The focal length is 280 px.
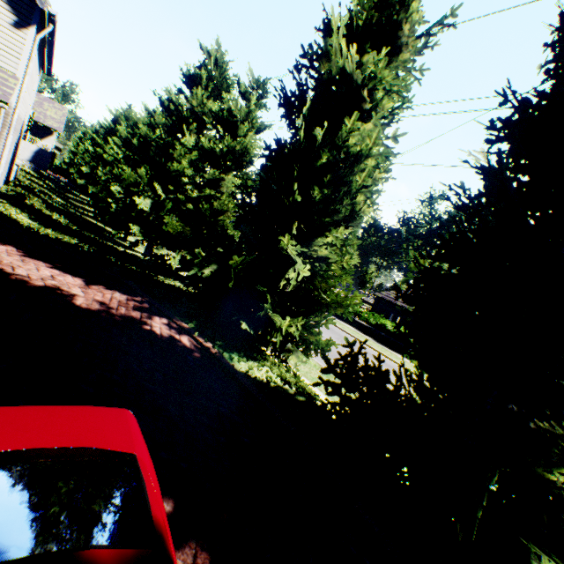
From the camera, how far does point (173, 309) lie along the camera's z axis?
7.03 meters

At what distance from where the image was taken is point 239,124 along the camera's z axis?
36.2 ft

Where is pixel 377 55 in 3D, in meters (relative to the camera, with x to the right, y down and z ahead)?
(2.40, -5.69, 7.07)

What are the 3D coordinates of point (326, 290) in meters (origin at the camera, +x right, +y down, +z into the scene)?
(1.19, 0.22, 7.53)

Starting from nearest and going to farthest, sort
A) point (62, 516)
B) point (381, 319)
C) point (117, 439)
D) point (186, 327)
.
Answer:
point (62, 516)
point (117, 439)
point (186, 327)
point (381, 319)

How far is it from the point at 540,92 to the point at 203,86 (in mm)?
15109

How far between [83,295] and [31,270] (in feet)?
4.09

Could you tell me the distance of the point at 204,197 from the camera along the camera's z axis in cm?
1157

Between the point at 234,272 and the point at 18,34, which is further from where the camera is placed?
the point at 18,34

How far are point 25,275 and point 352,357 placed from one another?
6504 mm

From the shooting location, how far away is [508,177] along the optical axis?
140 inches

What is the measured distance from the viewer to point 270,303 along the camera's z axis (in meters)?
6.66

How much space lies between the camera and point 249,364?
6324 millimetres

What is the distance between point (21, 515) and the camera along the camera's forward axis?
1.19 m

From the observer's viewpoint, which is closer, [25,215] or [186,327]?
[186,327]

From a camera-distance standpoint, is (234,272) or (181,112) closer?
(234,272)

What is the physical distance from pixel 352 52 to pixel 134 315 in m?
7.16

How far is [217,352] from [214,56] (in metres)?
16.1

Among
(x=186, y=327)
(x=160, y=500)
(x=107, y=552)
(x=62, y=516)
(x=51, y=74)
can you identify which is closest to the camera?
(x=107, y=552)

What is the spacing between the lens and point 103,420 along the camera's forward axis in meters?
2.04

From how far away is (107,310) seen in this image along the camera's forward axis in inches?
219

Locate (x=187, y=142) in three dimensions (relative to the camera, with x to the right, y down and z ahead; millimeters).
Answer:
(-5047, -7441, 15023)

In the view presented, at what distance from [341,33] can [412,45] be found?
7.92 feet
